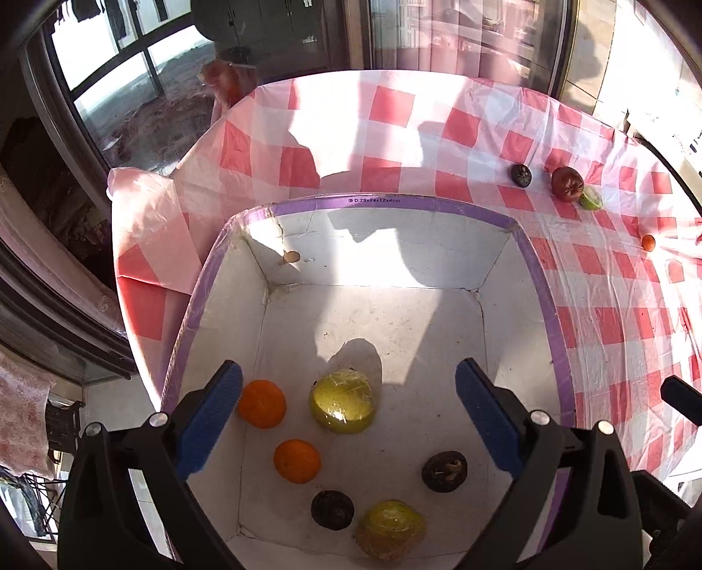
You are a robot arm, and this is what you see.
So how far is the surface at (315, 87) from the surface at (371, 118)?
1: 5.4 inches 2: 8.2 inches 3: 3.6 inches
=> 3
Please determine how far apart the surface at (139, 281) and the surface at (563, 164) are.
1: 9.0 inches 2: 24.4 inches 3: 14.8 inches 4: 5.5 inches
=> 2
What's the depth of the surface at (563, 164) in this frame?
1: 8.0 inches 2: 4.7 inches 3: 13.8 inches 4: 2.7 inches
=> 3
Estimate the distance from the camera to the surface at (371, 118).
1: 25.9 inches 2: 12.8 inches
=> 2
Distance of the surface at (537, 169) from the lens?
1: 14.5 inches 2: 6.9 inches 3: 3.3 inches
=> 1
